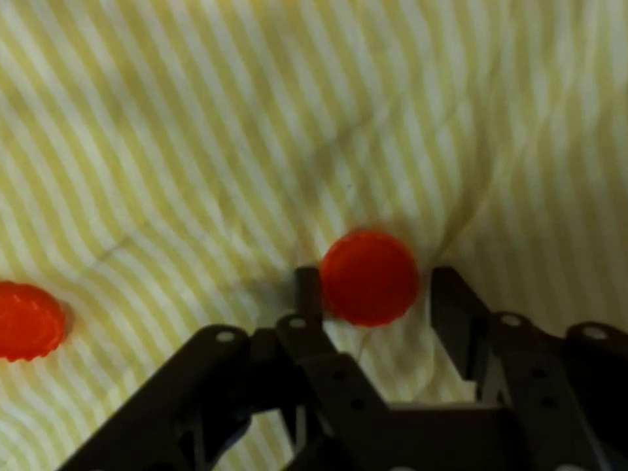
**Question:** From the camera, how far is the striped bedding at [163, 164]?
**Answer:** The camera is separated from the striped bedding at [163, 164] by 137mm.

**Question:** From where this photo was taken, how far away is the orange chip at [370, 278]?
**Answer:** Relative to the camera, the orange chip at [370, 278] sits at a depth of 151mm.

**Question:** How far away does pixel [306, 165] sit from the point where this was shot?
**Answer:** In camera coordinates, pixel [306, 165] has a depth of 141mm.

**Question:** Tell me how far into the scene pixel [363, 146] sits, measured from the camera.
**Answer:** The distance between the lens and pixel [363, 146] is 141mm.

